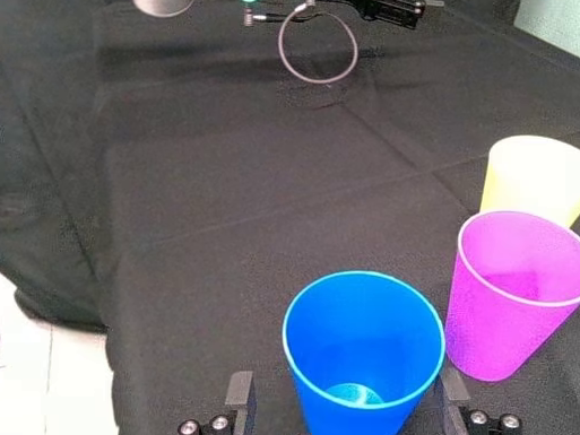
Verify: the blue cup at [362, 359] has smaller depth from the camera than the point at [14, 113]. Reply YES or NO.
YES

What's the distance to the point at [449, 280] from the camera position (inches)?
12 in

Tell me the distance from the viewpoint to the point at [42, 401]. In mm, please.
984 mm

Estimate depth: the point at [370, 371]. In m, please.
0.23 m

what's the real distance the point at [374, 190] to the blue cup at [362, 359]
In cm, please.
18 cm

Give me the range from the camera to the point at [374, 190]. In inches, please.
15 in

